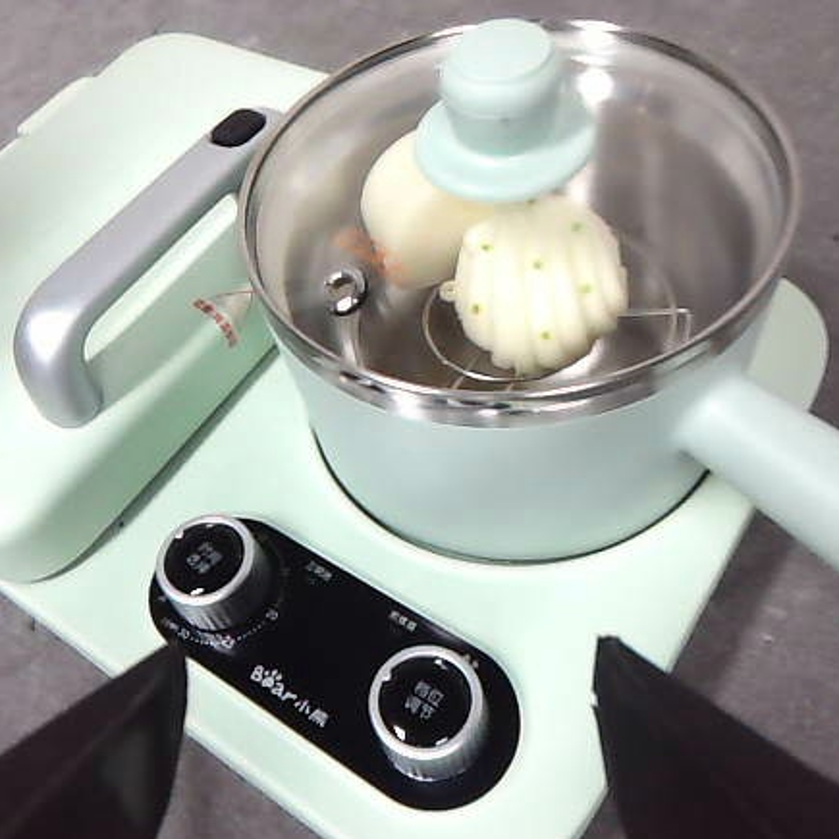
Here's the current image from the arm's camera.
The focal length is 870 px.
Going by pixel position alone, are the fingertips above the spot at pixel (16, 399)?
No.

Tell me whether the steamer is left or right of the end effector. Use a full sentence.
To reach the steamer, the hand has to go right.

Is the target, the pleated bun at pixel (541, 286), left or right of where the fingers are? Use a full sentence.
In the photo, the pleated bun at pixel (541, 286) is found to the right of the gripper.

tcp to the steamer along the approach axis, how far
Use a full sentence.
Measured along the approach axis, the fingertips are short of the steamer by 10.9 cm.

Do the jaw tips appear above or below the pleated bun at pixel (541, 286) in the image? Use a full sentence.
In the image, the jaw tips are below the pleated bun at pixel (541, 286).

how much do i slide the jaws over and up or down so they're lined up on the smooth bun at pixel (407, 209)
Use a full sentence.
To line the gripper up with the smooth bun at pixel (407, 209), it should move 0.7 cm to the right and 4.5 cm up.

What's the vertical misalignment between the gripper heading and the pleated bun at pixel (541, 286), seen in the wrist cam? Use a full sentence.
Measured in the wrist cam image, the pleated bun at pixel (541, 286)'s vertical distance from the end effector's aim line is 2.6 cm up.

